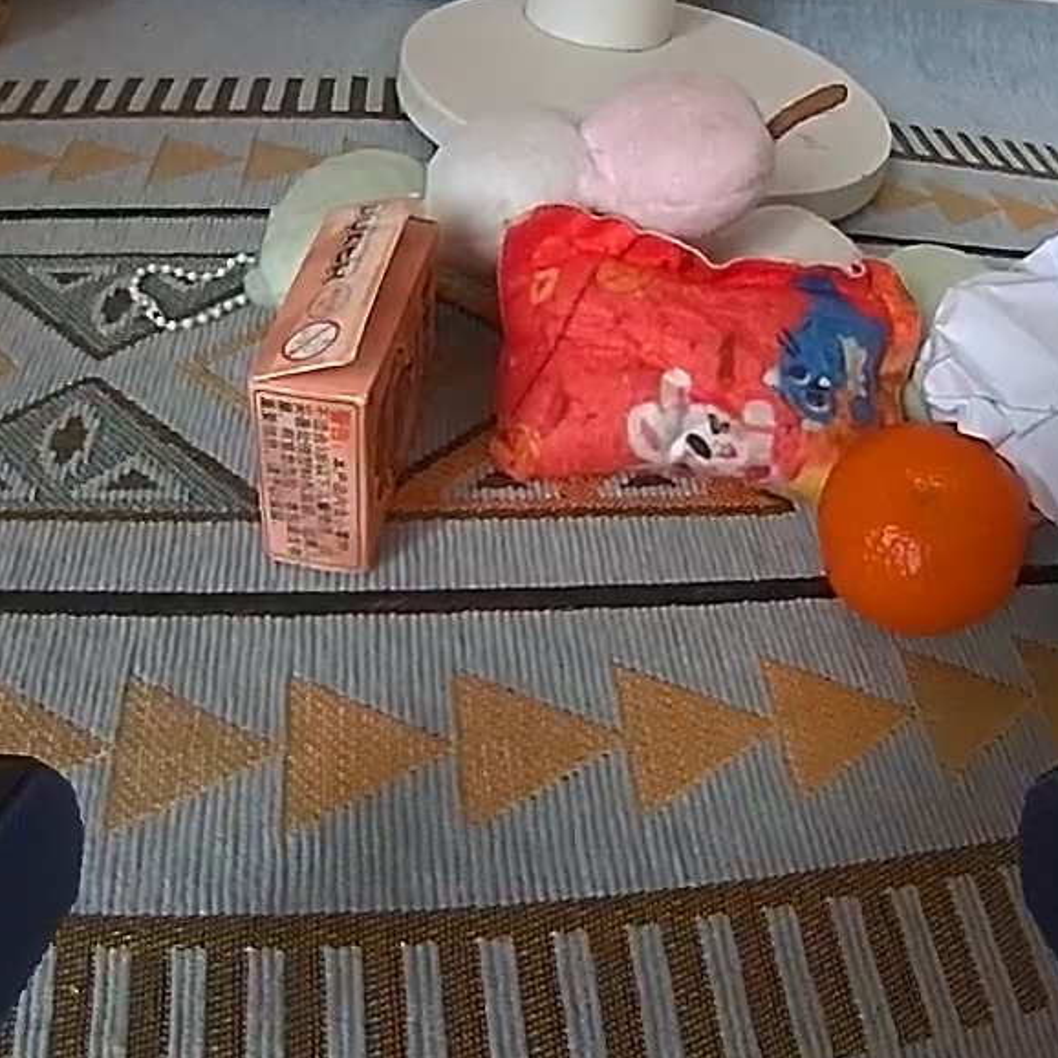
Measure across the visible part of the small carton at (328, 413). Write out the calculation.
Physical span ≈ 6.3 cm
Opposite edges: (297, 562), (372, 203)
Apparent span = √((372 - 297)² + (562 - 203)²) = 367 px
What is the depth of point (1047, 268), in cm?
20.2
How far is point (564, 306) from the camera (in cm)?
21.2
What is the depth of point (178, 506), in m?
0.196
